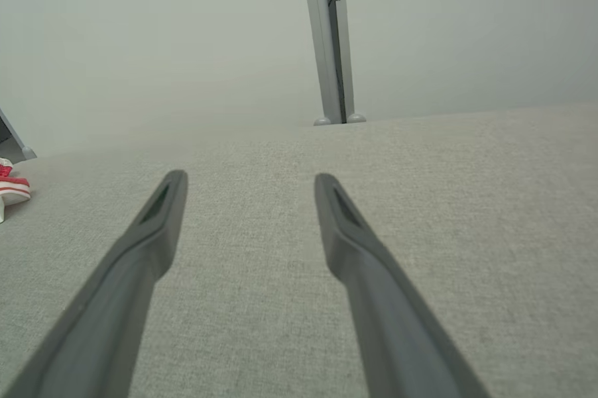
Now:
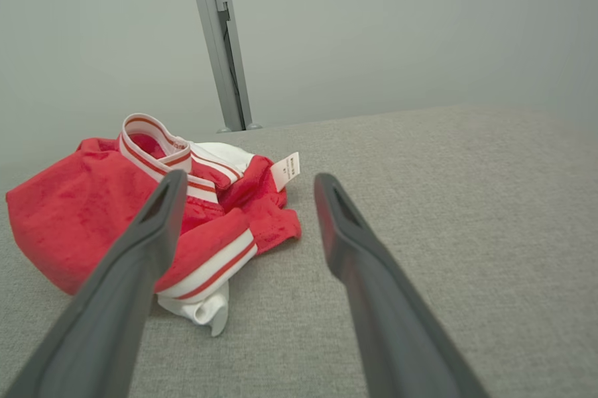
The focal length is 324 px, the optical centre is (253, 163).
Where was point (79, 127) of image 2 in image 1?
[177, 114]
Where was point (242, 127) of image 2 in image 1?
[343, 118]
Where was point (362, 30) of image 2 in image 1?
[499, 8]
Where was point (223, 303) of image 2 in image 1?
hidden
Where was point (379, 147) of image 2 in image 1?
[552, 151]
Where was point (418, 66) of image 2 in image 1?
[567, 51]
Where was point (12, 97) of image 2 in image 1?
[120, 83]
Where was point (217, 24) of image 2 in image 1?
[324, 6]
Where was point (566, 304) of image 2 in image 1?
out of view
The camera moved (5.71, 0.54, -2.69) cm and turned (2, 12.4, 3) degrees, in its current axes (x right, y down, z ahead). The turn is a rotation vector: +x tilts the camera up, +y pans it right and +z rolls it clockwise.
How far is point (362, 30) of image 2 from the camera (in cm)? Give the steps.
In image 1: (499, 8)
Lens distortion: too large to triangulate
Estimated depth ≈ 60.8 cm
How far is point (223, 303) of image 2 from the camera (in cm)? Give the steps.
In image 1: hidden, so can't triangulate
Estimated depth ≈ 17.8 cm
